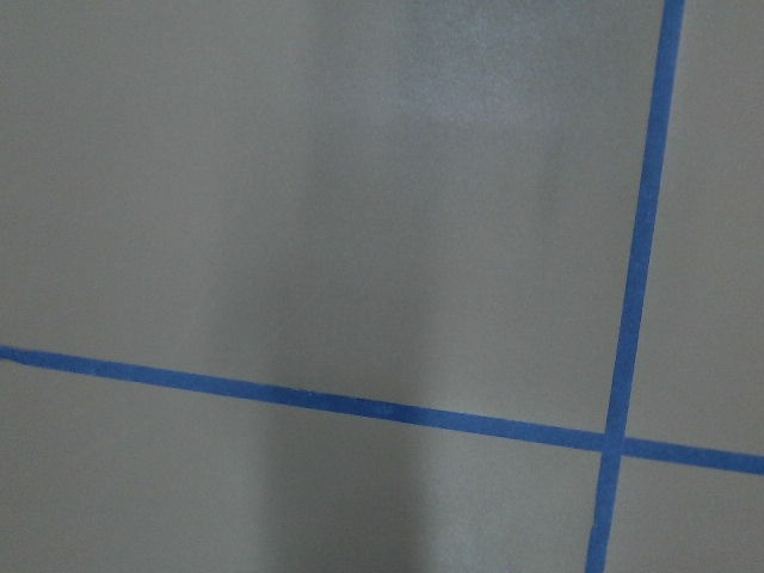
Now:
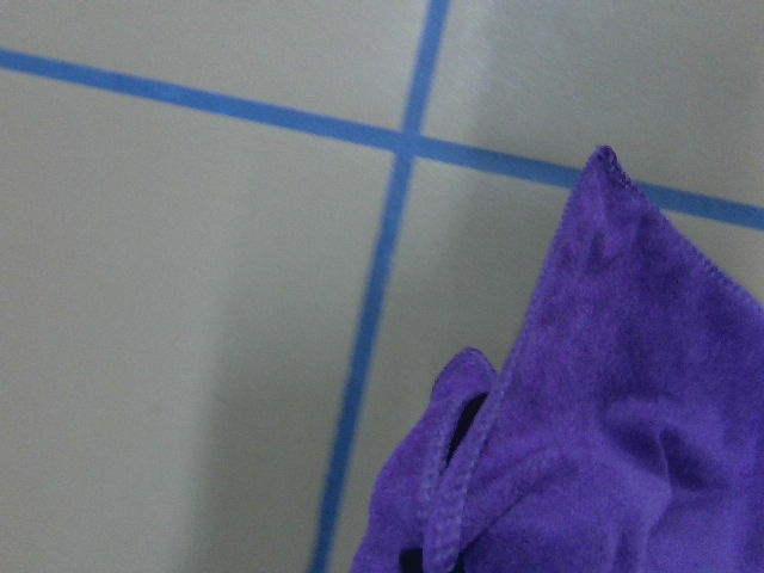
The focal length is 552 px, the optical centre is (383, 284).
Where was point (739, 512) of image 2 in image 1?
out of view
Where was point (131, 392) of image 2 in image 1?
out of view
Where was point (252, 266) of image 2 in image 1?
[477, 556]
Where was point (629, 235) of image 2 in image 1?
out of view
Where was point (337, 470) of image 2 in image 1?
out of view
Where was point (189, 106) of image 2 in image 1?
[399, 415]
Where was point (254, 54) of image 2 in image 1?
[456, 364]
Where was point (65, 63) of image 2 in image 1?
[274, 381]
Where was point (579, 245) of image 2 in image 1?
out of view
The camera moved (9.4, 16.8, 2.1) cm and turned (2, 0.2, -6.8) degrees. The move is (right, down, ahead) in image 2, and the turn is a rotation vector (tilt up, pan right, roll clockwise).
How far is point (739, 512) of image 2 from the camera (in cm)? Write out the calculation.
Match in image 1: out of view, so can't triangulate
Estimated depth ~ 23.5 cm
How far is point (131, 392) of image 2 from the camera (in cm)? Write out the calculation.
Match in image 1: out of view, so can't triangulate
Estimated depth ~ 27.1 cm
